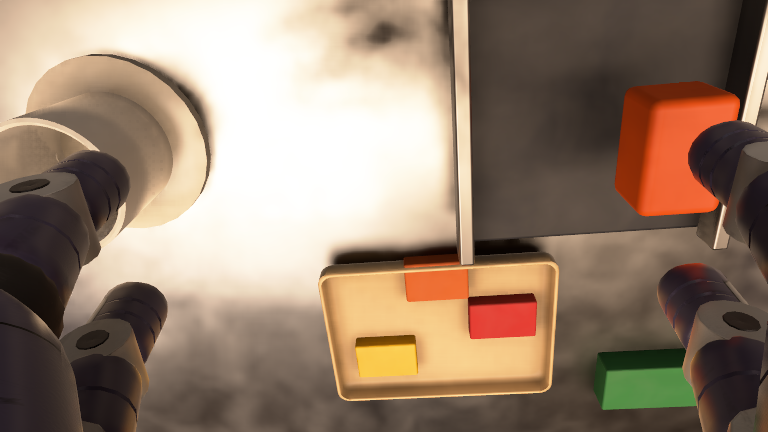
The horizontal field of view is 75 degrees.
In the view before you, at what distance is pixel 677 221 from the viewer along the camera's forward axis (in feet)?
1.10

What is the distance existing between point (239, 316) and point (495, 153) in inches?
10.18

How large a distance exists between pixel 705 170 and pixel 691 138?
0.08 meters

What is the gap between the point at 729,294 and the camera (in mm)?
185

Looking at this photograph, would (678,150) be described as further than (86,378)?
Yes

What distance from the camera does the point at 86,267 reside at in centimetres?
41.6

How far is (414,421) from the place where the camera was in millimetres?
481

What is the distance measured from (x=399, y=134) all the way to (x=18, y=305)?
28.2 centimetres

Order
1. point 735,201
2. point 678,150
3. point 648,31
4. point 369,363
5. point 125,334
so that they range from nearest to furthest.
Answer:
point 735,201, point 125,334, point 678,150, point 648,31, point 369,363

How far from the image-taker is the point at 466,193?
309 mm

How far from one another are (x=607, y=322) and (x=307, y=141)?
288 mm

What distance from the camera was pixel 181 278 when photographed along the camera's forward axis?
418mm

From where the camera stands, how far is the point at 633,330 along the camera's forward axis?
16.71 inches

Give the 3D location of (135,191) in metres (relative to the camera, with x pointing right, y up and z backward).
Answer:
(-0.150, 0.015, -0.303)

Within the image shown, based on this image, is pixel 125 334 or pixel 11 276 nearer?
pixel 11 276

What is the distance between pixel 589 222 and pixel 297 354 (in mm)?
270

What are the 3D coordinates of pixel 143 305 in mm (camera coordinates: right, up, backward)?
(-97, -36, -204)

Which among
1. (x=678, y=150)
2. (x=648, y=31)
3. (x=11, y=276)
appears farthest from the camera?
(x=648, y=31)

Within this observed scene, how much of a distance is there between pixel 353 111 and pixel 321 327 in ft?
0.63

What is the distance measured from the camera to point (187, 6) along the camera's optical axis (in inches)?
12.73

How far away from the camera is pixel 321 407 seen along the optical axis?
478 mm

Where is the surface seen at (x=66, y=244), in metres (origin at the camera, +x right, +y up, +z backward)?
(-0.085, -0.008, -0.134)

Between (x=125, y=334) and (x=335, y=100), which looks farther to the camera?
(x=335, y=100)
